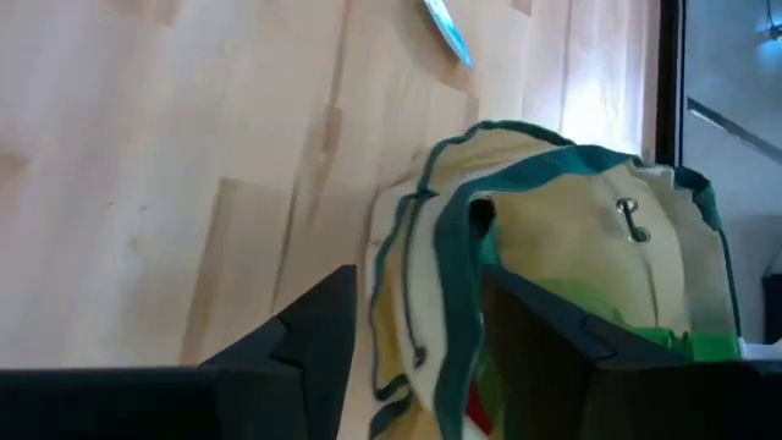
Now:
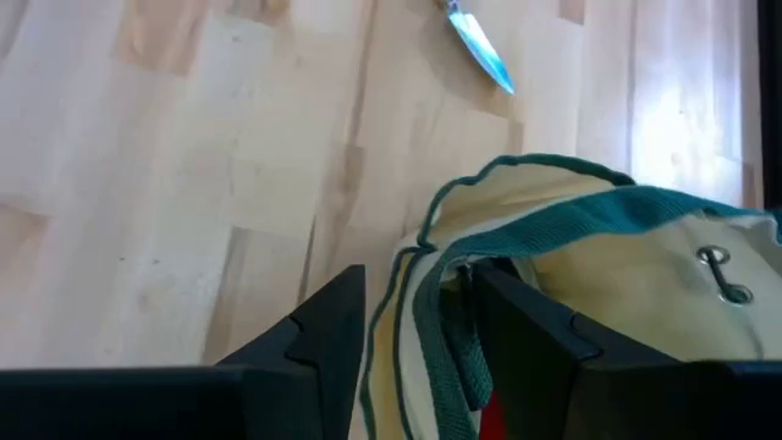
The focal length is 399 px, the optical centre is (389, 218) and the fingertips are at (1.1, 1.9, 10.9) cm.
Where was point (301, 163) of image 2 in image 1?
[286, 120]
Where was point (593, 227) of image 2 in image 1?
[563, 169]
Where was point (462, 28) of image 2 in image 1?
[433, 9]
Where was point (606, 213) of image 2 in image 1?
[571, 160]
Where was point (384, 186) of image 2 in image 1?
[360, 147]
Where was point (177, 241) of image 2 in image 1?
[165, 188]
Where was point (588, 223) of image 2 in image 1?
[560, 166]
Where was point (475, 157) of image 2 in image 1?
[438, 126]
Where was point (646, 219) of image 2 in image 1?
[598, 164]
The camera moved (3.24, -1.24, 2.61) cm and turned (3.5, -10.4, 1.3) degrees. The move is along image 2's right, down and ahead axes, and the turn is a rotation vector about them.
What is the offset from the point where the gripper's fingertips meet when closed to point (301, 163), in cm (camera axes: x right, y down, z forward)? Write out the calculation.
Same point in image 1: (286, 120)
Lens distortion: small
Without the rotation = (286, 120) rotated by (-3.5, 10.4, -1.3) degrees = (360, 149)
Shift in x = 360 - 301 = 59 px
Pixels from centre = 360 - 389 = -29 px
Depth = (focal length × move right - pixels from centre × move ahead) / shift = (399 × 3.24 - (-29) × 2.61) / 59 = (1292.76 - (-75.69)) / 59 = 1368.45 / 59 = 23.2 cm
Right of the camera = (x - centre x) × depth / focal length = (301 - 389) × 23.2 / 399 = -5.1 cm
Down from the camera = (y - centre y) × depth / focal length = (163 - 218) × 23.2 / 399 = -3.2 cm
Offset = (right, down, depth) - fingertips = (-5.1, -3.2, 23.2) - (1.1, 1.9, 10.9) = (-6.2, -5.1, 12.3) cm
Between the fingers? no
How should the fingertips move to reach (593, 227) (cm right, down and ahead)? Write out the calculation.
Same point in image 1: (563, 169)
Lens distortion: small
Without the rotation = (563, 169) rotated by (-3.5, 10.4, -1.3) degrees = (655, 185)
Shift in x = 655 - 593 = 62 px
Pixels from centre = 655 - 389 = 266 px
Depth = (focal length × move right - pixels from centre × move ahead) / shift = (399 × 3.24 - 266 × 2.61) / 62 = (1292.76 - 694.26) / 62 = 598.5 / 62 = 9.7 cm
Right of the camera = (x - centre x) × depth / focal length = (593 - 389) × 9.7 / 399 = 5.0 cm
Down from the camera = (y - centre y) × depth / focal length = (227 - 218) × 9.7 / 399 = 0.2 cm
Offset = (right, down, depth) - fingertips = (5.0, 0.2, 9.7) - (1.1, 1.9, 10.9) = (3.9, -1.7, -1.2) cm
Between the fingers? no
